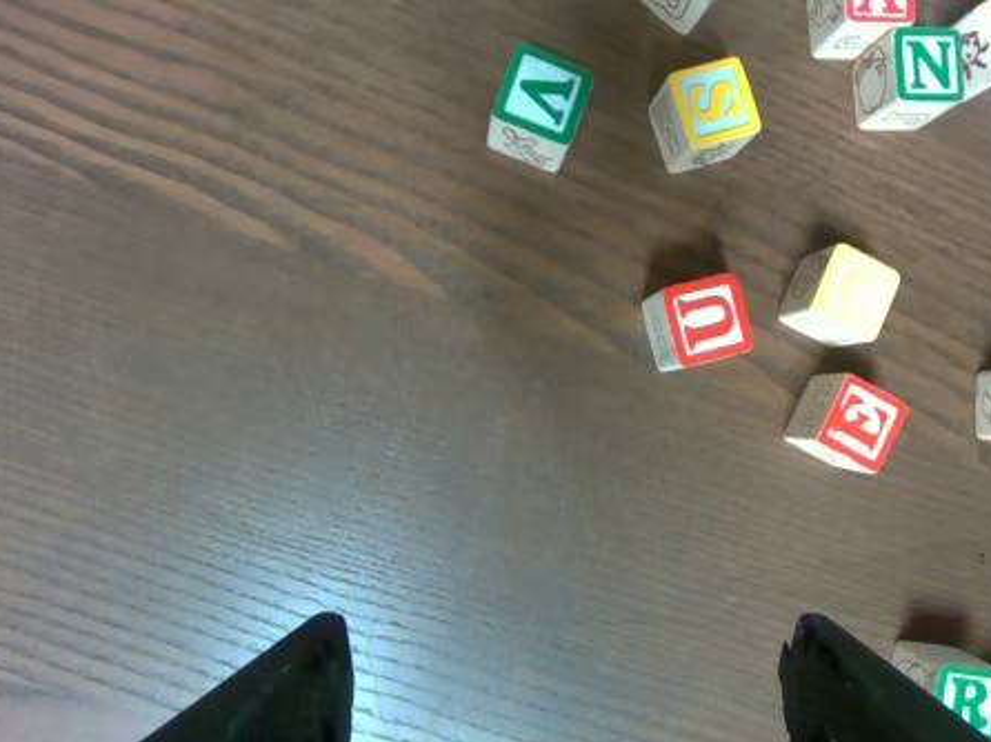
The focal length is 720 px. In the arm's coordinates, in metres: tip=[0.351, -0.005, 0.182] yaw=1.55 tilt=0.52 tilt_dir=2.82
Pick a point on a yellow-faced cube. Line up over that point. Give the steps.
Yellow-faced cube: pixel (703, 107)
Going straight down, the gripper lands at: (476, 507)
Offset right in the image ≈ 0.080 m
Offset up in the image ≈ 0.151 m
Image right, in the arm's axes = (cos(yaw), sin(yaw)) = (cos(1.55), sin(1.55)) = (0.021, 1.000)
Image up, in the arm's axes = (-sin(yaw), cos(yaw)) = (-1.000, 0.021)
Move = offset right × image right + offset up × image up = 0.080 × (0.021, 1.000) + 0.151 × (-1.000, 0.021) = (-0.149, 0.083) m
New position = tip + move = (0.351, -0.005) + (-0.149, 0.083) = (0.202, 0.078) m
Distance to move = √((-0.149)² + 0.083²) = 0.171 m
Lined up to begin with (within 0.02 m)? 0.171 ≥ 0.02, so no
